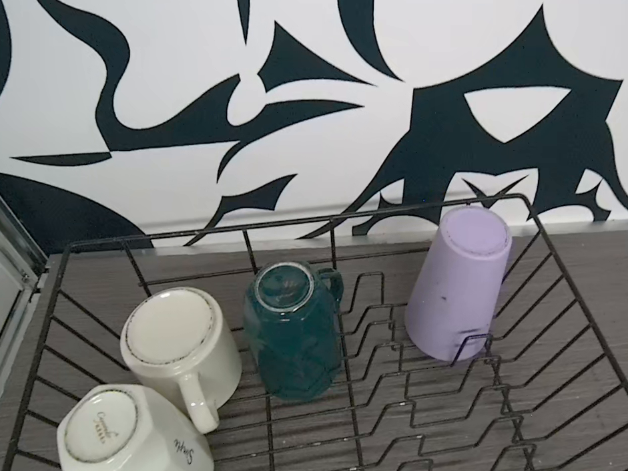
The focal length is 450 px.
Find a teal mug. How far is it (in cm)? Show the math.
Pixel: (293, 334)
Edge pixels: (244, 332), (340, 332)
Apparent size = 340 - 244 = 96 px
True size: about 7.9 cm
Depth = focal length * true size / apparent size = 450 * 7.9 / 96 = 37.0 cm
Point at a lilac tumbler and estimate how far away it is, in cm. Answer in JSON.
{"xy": [462, 285], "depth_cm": 38.7}
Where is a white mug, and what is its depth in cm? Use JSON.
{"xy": [125, 453], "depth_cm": 27.2}
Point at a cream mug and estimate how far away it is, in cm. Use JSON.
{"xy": [181, 341], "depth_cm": 35.3}
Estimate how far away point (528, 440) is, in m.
0.423
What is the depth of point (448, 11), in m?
0.421
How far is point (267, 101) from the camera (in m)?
0.463
